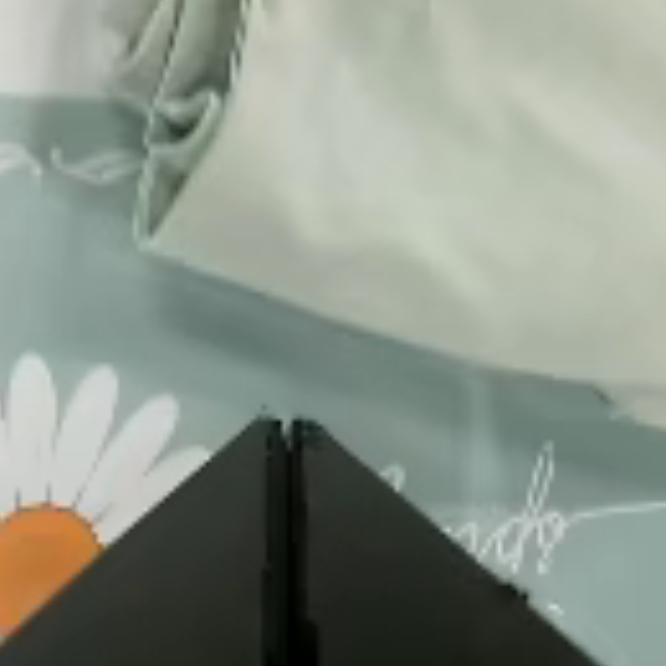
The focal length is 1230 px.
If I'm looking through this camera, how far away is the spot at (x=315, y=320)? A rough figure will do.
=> 387mm.
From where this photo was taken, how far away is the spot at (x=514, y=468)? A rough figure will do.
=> 426mm.
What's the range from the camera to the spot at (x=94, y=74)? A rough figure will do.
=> 348mm.
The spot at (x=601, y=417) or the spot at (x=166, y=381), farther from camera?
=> The spot at (x=601, y=417).
